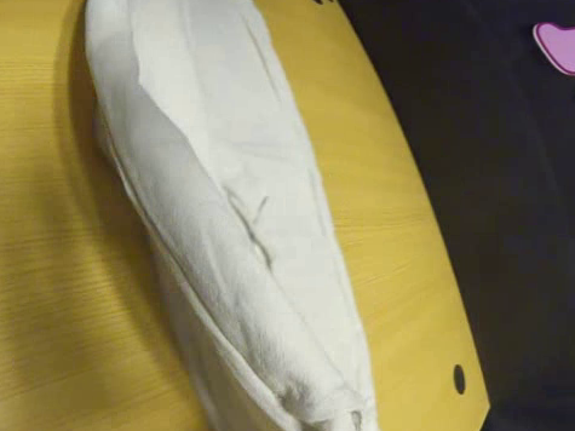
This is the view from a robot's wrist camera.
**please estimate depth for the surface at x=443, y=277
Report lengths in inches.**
24.7 in

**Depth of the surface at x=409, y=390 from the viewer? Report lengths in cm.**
44.1 cm

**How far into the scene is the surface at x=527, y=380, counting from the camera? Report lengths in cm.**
55.8 cm

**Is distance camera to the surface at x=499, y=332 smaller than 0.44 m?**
nope

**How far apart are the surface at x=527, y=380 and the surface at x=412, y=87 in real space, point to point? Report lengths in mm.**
671 mm

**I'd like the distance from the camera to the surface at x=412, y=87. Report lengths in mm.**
680 mm

